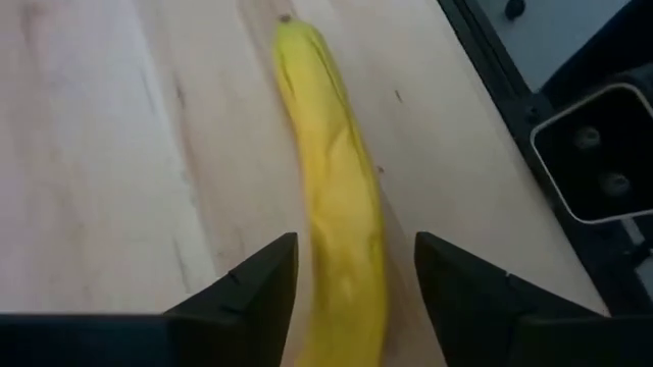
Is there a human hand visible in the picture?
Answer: No, there isn't.
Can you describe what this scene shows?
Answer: A long yellow object that looks like a banana lies on a pale wooden surface, between two dark gripper fingers at the bottom of the view. At the right, past the edge of the wood, there is a black object with a light rounded outline.
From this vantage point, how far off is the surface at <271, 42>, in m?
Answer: 0.155m
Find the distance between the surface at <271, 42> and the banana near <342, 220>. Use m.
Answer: 0.100m
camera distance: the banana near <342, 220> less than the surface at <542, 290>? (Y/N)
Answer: N
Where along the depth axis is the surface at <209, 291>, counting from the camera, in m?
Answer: 0.066m
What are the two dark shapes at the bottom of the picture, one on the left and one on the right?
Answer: They are the fingers of the gripper.
